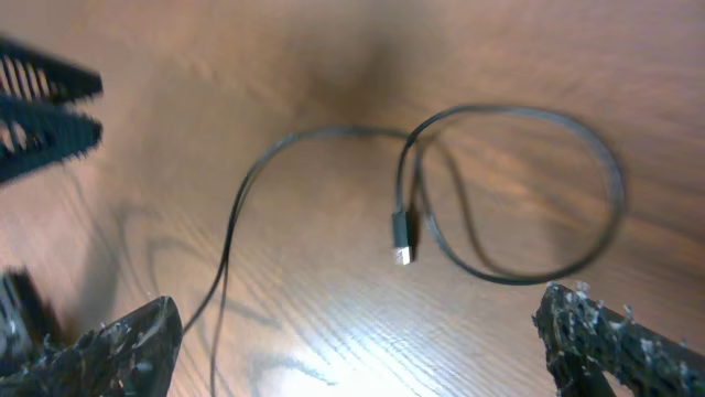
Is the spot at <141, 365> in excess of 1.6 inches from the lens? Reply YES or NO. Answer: YES
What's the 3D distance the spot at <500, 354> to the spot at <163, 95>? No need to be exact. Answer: 21 inches
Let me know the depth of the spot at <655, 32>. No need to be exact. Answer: 10 inches
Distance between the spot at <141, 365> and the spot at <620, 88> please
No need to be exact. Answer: 12 inches
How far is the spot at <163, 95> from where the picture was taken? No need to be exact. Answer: 20 inches
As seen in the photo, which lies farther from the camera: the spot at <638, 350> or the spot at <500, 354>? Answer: The spot at <500, 354>
